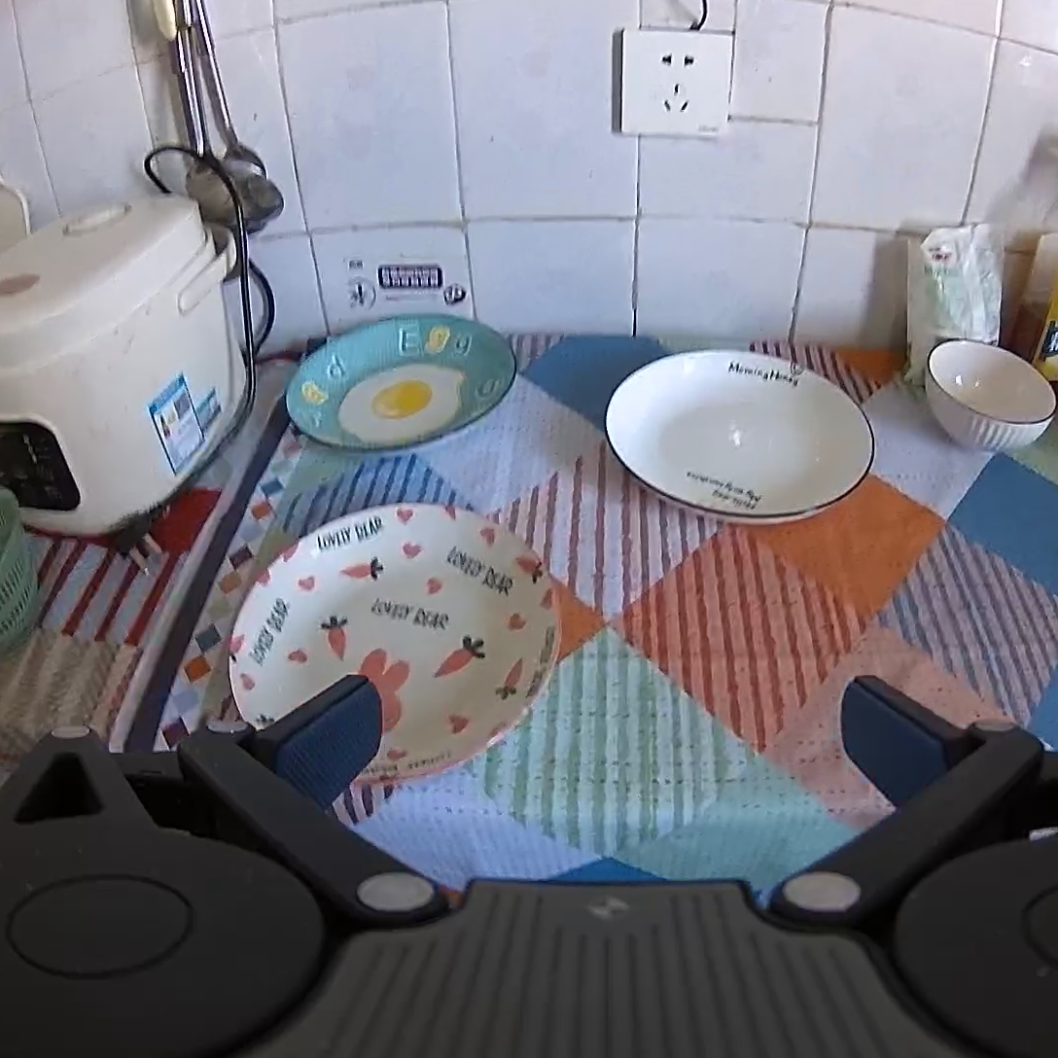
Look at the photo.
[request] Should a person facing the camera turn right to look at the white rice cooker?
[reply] yes
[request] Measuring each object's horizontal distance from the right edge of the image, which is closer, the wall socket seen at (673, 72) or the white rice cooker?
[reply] the wall socket
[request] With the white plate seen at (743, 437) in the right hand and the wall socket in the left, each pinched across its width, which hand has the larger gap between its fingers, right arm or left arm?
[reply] right arm
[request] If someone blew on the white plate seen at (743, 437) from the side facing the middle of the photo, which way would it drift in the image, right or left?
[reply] right
